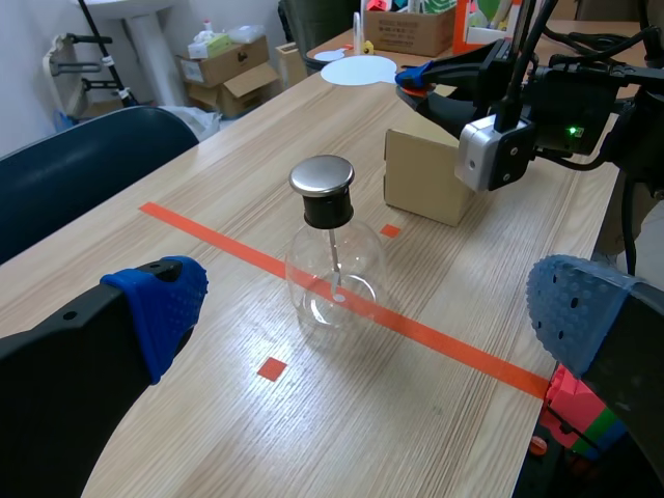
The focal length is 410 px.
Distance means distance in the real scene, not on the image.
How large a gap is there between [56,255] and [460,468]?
1.682 ft

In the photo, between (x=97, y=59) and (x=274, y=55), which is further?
(x=274, y=55)

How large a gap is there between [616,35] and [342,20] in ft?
2.317

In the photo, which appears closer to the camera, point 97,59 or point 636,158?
point 636,158

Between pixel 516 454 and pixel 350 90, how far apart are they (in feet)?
2.250

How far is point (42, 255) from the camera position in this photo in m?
0.509

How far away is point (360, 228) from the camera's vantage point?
1.133ft

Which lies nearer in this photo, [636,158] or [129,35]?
[636,158]

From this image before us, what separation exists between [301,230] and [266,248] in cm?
13.8

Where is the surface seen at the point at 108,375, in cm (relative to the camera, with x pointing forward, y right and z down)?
(8.0, -4.5, 2.3)

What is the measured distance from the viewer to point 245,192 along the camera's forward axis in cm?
56.9

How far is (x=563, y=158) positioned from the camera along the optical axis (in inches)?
12.49

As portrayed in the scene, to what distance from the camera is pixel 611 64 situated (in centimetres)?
27.3

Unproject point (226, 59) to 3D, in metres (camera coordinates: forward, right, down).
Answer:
(2.119, -0.567, -1.034)

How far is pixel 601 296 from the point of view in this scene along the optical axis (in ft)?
0.276

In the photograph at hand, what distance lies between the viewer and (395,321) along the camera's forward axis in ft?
1.286

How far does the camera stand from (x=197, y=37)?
2.071 meters

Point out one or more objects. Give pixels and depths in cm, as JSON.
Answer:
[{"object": "cardboard box", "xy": [423, 178], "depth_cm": 46.1}, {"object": "flask", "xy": [334, 275], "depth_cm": 34.8}]
